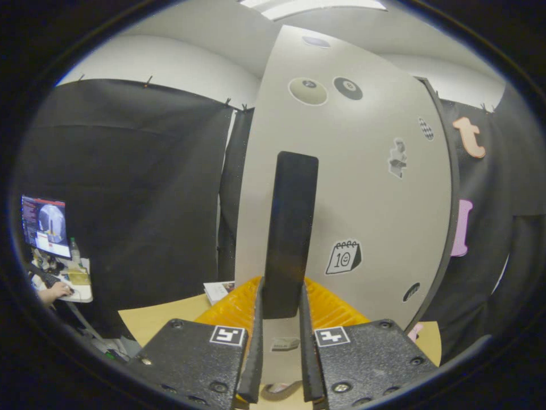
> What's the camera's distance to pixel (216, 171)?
About 123.2 centimetres.
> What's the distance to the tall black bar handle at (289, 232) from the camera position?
About 12.5 centimetres.
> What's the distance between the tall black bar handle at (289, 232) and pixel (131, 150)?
About 115.3 centimetres.
